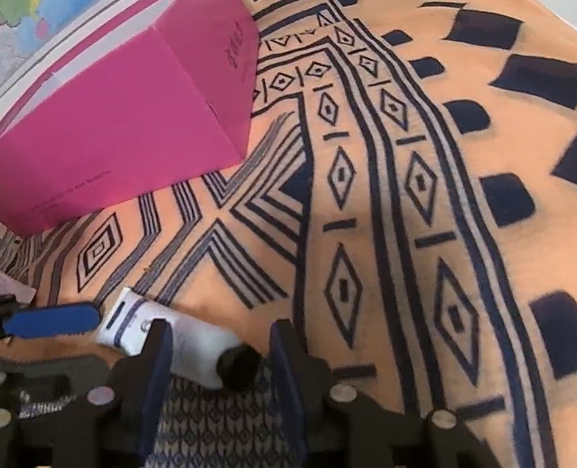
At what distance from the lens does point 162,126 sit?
0.648ft

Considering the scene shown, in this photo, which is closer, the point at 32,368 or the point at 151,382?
the point at 151,382

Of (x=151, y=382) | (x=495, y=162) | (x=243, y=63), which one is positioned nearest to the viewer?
(x=151, y=382)

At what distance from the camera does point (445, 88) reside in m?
0.193

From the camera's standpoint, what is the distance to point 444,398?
9.7 centimetres

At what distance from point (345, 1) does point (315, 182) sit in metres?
0.271

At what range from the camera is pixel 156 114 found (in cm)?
18.9

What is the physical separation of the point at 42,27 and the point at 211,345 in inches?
21.23

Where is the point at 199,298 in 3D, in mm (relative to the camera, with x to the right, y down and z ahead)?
(-43, 31, 163)

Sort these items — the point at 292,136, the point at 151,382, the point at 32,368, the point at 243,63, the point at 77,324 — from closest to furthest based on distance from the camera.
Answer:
the point at 151,382, the point at 32,368, the point at 77,324, the point at 292,136, the point at 243,63

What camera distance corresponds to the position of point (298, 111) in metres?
0.233

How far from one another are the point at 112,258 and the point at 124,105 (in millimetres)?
103

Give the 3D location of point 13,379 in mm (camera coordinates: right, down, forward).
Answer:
(-104, 58, 95)

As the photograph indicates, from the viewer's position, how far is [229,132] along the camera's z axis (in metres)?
0.209

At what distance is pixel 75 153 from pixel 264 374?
0.654 ft

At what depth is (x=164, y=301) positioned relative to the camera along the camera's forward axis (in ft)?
0.562

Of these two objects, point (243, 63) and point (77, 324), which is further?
point (243, 63)

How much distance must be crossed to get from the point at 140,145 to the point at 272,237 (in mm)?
114

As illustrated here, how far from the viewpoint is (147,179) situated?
0.234 m

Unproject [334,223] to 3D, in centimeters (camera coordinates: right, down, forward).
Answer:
(2.1, -0.5, 16.1)

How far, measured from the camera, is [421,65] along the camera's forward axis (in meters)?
0.218

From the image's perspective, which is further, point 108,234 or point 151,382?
point 108,234

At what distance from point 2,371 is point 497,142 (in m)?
0.249
